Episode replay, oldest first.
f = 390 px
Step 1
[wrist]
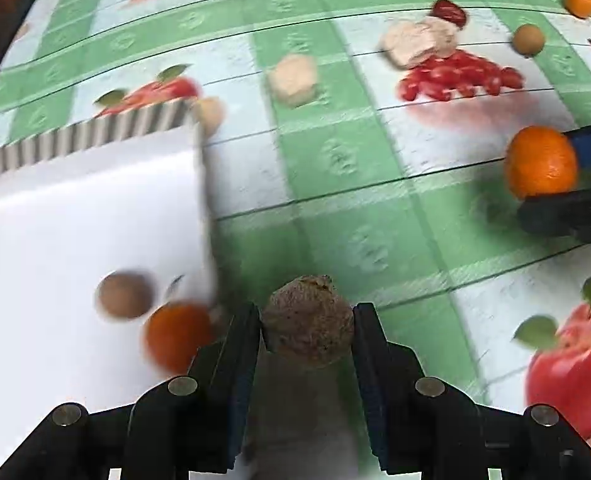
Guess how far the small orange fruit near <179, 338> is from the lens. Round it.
14 cm
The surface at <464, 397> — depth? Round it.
7 cm
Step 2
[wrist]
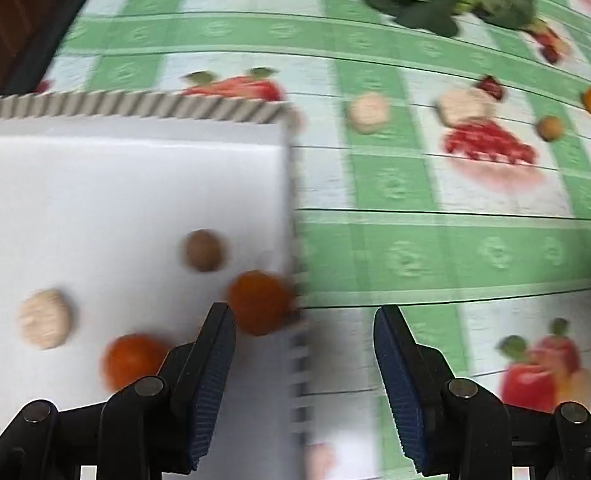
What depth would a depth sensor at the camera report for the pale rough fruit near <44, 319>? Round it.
16 cm
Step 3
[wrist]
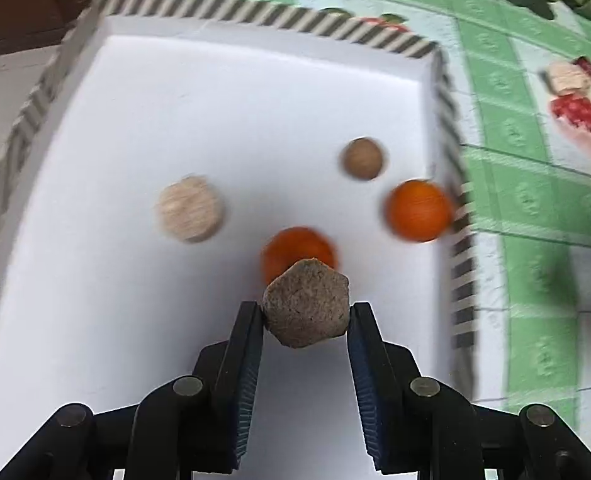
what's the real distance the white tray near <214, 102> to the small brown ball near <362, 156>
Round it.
9 cm
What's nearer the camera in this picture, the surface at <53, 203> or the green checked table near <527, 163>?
the surface at <53, 203>
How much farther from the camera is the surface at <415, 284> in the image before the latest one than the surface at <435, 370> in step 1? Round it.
7 cm
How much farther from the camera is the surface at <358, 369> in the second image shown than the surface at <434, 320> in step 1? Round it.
3 cm
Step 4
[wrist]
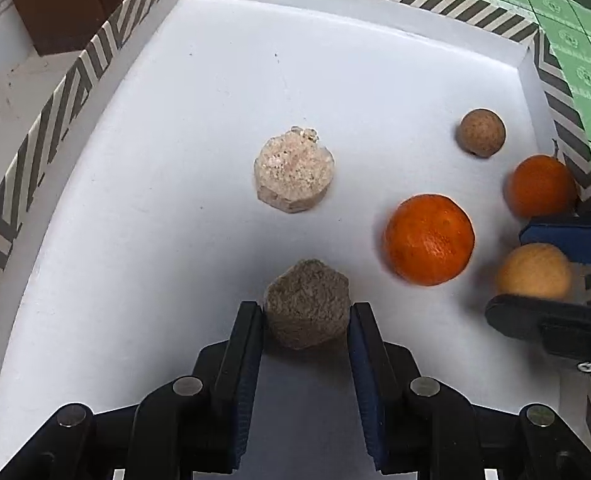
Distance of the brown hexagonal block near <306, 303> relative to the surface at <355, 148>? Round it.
8 cm
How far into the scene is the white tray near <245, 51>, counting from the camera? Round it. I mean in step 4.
18 cm
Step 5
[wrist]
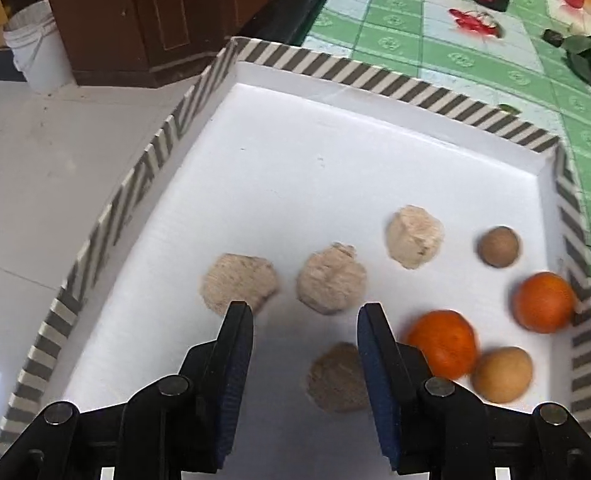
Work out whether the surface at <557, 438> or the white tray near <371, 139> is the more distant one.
the white tray near <371, 139>
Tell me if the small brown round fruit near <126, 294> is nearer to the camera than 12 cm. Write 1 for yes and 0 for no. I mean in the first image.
0
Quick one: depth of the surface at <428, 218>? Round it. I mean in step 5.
18 cm
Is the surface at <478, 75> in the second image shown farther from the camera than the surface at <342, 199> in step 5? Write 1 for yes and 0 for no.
1
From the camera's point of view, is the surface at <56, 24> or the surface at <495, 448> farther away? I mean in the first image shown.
the surface at <56, 24>
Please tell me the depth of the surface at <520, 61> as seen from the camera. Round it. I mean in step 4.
20 cm
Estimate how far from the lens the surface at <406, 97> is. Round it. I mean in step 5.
22 cm
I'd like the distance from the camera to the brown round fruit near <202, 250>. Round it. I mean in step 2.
19 cm
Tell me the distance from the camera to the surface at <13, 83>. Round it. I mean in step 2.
24 cm
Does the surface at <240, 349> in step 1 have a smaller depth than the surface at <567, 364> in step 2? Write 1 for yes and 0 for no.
1
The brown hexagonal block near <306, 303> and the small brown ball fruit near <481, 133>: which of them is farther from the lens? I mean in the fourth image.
the small brown ball fruit
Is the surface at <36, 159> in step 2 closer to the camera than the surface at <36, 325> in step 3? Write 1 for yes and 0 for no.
0
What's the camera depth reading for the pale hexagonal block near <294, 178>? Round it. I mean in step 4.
14 cm
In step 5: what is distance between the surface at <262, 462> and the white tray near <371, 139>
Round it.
19 cm
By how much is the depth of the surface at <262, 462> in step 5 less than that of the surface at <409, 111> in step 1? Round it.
7 cm
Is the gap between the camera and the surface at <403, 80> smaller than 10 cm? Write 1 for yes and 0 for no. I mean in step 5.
0
